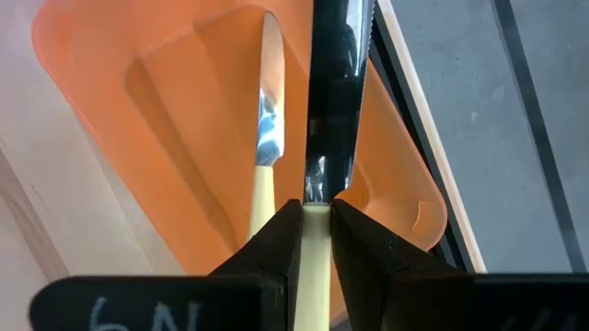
Query: Measure the spot at (x=537, y=69) to the orange bin at (x=138, y=101), straight line. In millimeters, please.
Result: 1505 mm.
Query: I'd like the distance from the camera to the yellow-handled knife at (x=321, y=109). In millimeters, please.
Result: 99 mm.
Query: How far from the camera would you say the spot at (x=151, y=247) is? In millimeters, please.
Result: 194 mm.
Query: Give the 3D distance separating the yellow-handled knife at (x=321, y=109) and the spot at (x=170, y=118). In millimeters, please.
Result: 131 mm.
Query: Please tell me the depth of the orange bin at (x=138, y=101) as seen from the camera. In millimeters, please.
Result: 188 mm.
Query: does the camera sit more than 110 mm from the spot at (x=306, y=46)
Answer yes or no.
Result: Yes.
Query: At what distance from the camera does the spot at (x=260, y=313) appear? In millimeters, please.
Result: 34 mm.
